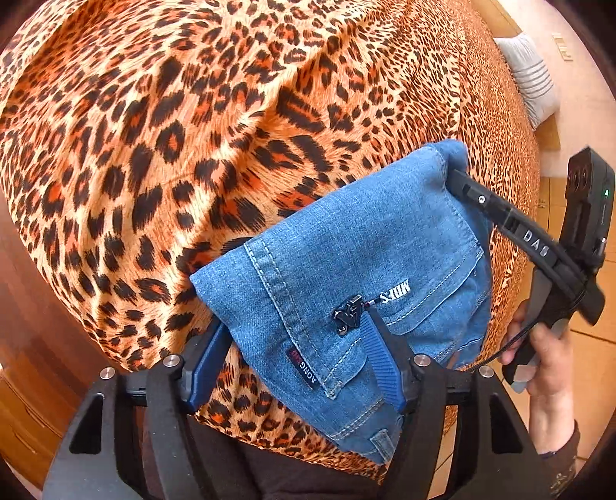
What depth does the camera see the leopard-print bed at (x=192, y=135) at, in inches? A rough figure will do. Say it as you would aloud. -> four inches
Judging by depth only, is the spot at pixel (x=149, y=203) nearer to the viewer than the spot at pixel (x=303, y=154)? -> yep
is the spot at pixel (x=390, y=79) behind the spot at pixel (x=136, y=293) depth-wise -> yep
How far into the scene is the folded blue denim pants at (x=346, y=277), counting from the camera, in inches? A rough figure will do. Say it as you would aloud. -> five inches
